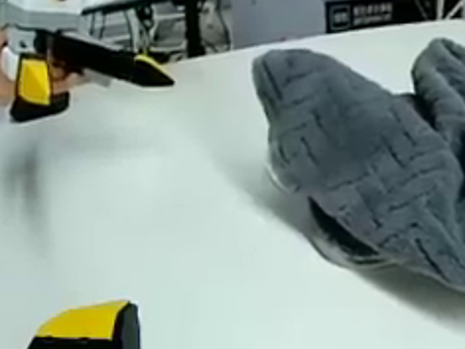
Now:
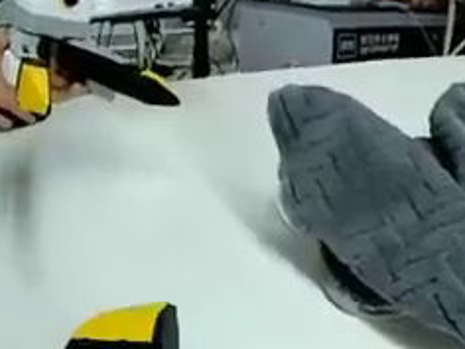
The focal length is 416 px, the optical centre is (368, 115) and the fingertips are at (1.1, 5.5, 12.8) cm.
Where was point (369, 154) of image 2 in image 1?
[349, 109]
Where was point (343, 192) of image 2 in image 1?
[327, 148]
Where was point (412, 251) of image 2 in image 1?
[395, 198]
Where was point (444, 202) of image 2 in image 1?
[424, 150]
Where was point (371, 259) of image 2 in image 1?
[356, 209]
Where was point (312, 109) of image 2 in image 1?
[293, 70]
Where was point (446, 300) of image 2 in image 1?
[427, 243]
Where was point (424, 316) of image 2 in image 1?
[409, 261]
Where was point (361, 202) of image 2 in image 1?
[345, 156]
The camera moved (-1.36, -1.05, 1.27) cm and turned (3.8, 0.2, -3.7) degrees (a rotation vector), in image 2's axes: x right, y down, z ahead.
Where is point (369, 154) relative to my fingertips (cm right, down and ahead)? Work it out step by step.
Match in image 1: (349, 109)
Lens distortion: small
Without the rotation = (349, 109) rotated by (-3.8, -0.2, 3.7) degrees = (347, 135)
Disparity in x = 347 - 369 = -22 px
Pixels from centre = 347 - 368 = -21 px
Depth = (focal length * move right - pixels from centre * move ahead) / disparity = (416 * (-1.36) - (-21) * 1.27) / (-22) = (-565.76 - (-26.67)) / (-22) = -539.09 / (-22) = 24.5 cm
Right of the camera = (x - centre x) * depth / focal length = (369 - 368) * 24.5 / 416 = 0.1 cm
Down from the camera = (y - centre y) * depth / focal length = (154 - 115) * 24.5 / 416 = 2.3 cm
From the fingertips = (right, down, depth) - fingertips = (0.1, 2.3, 24.5) - (1.1, 5.5, 12.8) = (-1.0, -3.2, 11.7) cm
Between the fingers? no
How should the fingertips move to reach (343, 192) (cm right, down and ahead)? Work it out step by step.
Match in image 1: (327, 148)
Lens distortion: small
Without the rotation = (327, 148) rotated by (-3.8, -0.2, 3.7) degrees = (322, 173)
Disparity in x = 322 - 343 = -21 px
Pixels from centre = 322 - 368 = -46 px
Depth = (focal length * move right - pixels from centre * move ahead) / disparity = (416 * (-1.36) - (-46) * 1.27) / (-21) = (-565.76 - (-58.42)) / (-21) = -507.34 / (-21) = 24.2 cm
Right of the camera = (x - centre x) * depth / focal length = (343 - 368) * 24.2 / 416 = -1.5 cm
Down from the camera = (y - centre y) * depth / focal length = (192 - 115) * 24.2 / 416 = 4.5 cm
From the fingertips = (right, down, depth) - fingertips = (-1.5, 4.5, 24.2) - (1.1, 5.5, 12.8) = (-2.6, -1.0, 11.4) cm
Between the fingers? no
